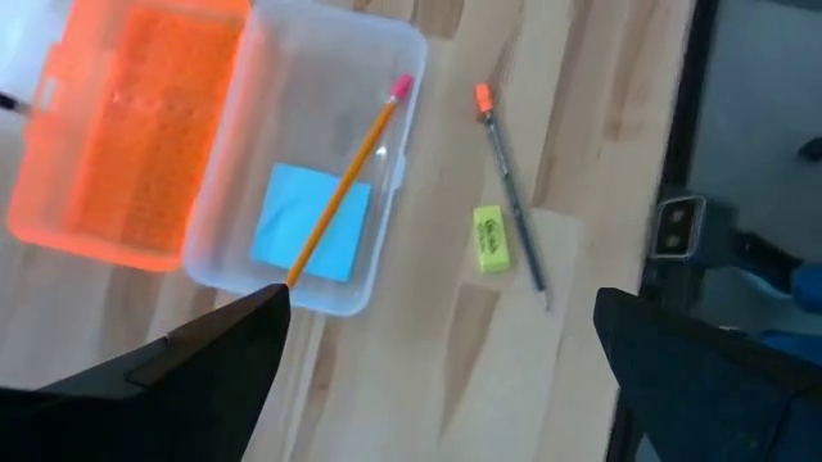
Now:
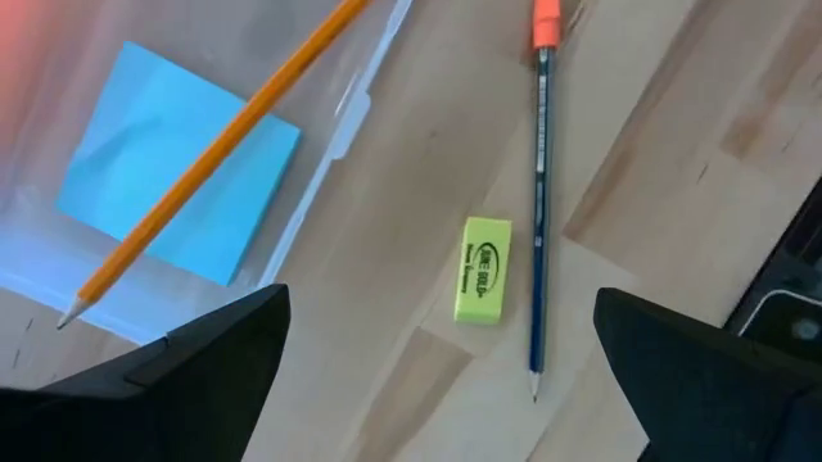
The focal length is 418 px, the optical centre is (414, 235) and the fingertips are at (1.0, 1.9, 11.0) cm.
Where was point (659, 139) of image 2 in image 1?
[567, 141]
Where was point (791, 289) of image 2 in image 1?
[674, 198]
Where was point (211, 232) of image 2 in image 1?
[335, 251]
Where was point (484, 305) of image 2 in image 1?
[497, 256]
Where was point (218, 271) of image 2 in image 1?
[340, 274]
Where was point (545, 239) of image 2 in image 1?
[521, 211]
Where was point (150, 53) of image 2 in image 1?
[288, 166]
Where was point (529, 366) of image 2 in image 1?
[538, 288]
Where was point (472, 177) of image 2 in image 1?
[469, 187]
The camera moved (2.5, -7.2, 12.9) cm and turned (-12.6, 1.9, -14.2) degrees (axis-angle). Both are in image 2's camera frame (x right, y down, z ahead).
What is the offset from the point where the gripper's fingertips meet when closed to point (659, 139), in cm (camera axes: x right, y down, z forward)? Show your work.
Match in image 1: (567, 141)
Lens distortion: small
Without the rotation = (567, 141) rotated by (12.6, -1.9, 14.2) degrees = (592, 83)
Parallax in x = 592 - 659 = -67 px
Pixels from centre = 592 - 414 = 178 px
Depth = (focal length * move right - pixels from centre * move ahead) / parallax = (418 * 2.5 - 178 * 12.9) / (-67) = (1045 - 2296.2) / (-67) = -1251.2 / (-67) = 18.7 cm
Right of the camera: about 11.1 cm
Down from the camera: about -4.4 cm
Offset = (right, down, depth) - fingertips = (11.1, -4.4, 18.7) - (1.0, 1.9, 11.0) = (10.1, -6.3, 7.7) cm
Between the fingers? no
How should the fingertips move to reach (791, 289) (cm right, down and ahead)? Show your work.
Match in image 1: (674, 198)
Lens distortion: small
Without the rotation = (674, 198) rotated by (12.6, -1.9, 14.2) degrees = (674, 170)
Parallax in y = 170 - 289 = -119 px
Pixels from centre = 170 - 235 = -65 px
Depth = (focal length * move down - pixels from centre * move ahead) / parallax = (418 * (-7.2) - (-65) * 12.9) / (-119) = (-3009.6 - (-838.5)) / (-119) = -2171.1 / (-119) = 18.2 cm
Right of the camera: about 16.7 cm
Down from the camera: about 2.4 cm
Offset = (right, down, depth) - fingertips = (16.7, 2.4, 18.2) - (1.0, 1.9, 11.0) = (15.7, 0.5, 7.2) cm
Between the fingers? no
